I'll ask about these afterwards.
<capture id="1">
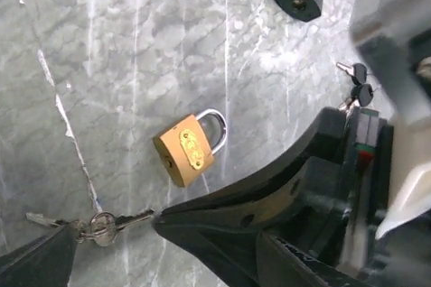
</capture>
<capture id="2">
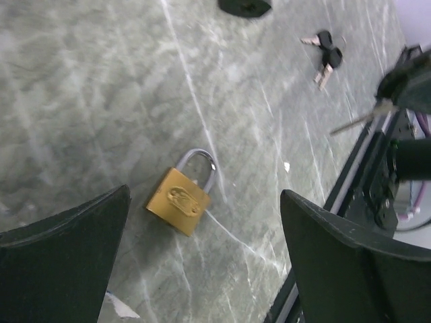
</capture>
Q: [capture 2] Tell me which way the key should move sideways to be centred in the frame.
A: left
